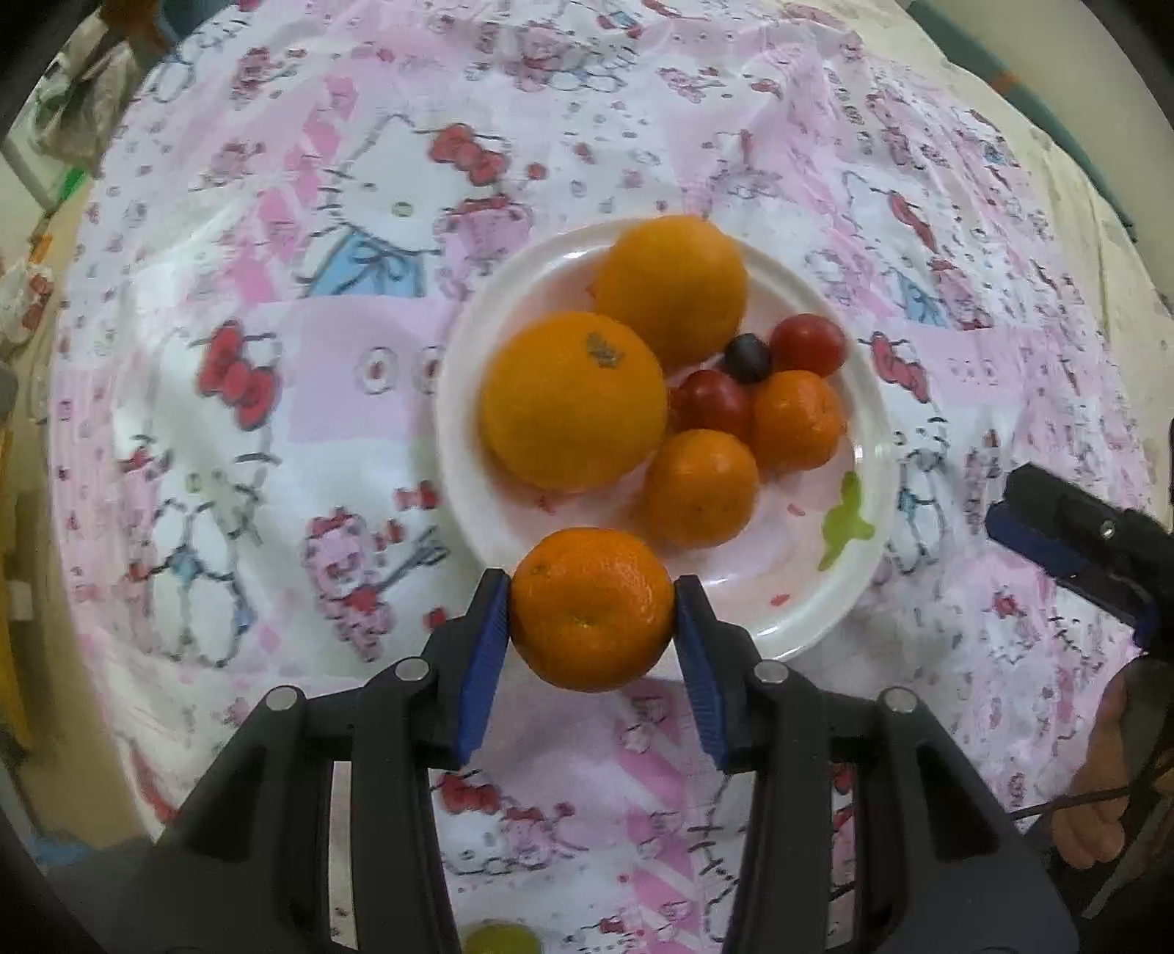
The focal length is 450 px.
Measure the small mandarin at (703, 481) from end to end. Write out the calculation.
True span: about 4.5 cm
Edges: (679, 550), (721, 431)
Span in pixels = sqrt((721 - 679)^2 + (550 - 431)^2) = 126 px
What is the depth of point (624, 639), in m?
0.101
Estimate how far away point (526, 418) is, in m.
0.134
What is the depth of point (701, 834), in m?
0.144
